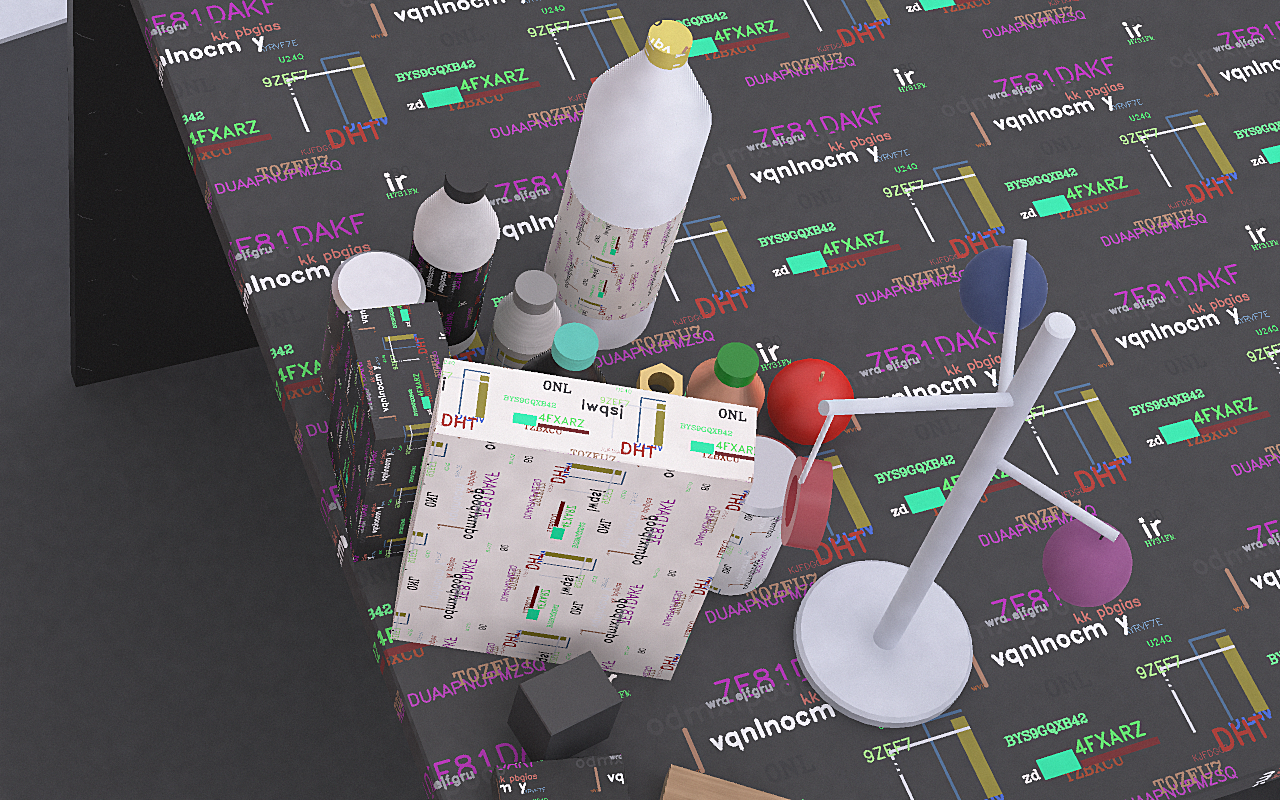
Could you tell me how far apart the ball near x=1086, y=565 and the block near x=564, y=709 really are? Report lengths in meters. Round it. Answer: 0.4 m.
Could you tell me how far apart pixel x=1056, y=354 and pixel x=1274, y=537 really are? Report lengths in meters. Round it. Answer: 0.5 m.
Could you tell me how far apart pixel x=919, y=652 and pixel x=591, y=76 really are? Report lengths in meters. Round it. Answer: 0.6 m.
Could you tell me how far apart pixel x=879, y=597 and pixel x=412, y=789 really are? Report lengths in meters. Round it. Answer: 0.9 m.
